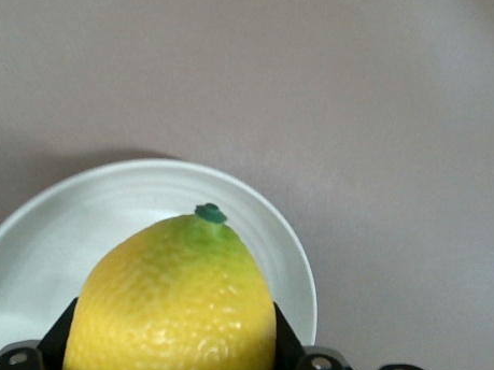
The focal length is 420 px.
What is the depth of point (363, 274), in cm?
28.7
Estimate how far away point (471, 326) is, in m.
0.327
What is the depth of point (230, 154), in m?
0.248
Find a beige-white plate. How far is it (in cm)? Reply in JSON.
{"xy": [30, 269], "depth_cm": 21.0}
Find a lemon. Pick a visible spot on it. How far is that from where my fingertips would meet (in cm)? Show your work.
Where the fingertips would meet: at (176, 329), depth ≈ 16.4 cm
Lemon: at (171, 340), depth ≈ 10.5 cm
Ahead = object depth − fingertip depth = 10.5 − 16.4 = -5.9 cm
Right of the fingertips ≈ 0.3 cm
Down from the fingertips ≈ -2.0 cm
Total distance = √(ahead² + right² + down²) = √((-5.9)² + 0.3² + (-2.0)²) = 6.2 cm
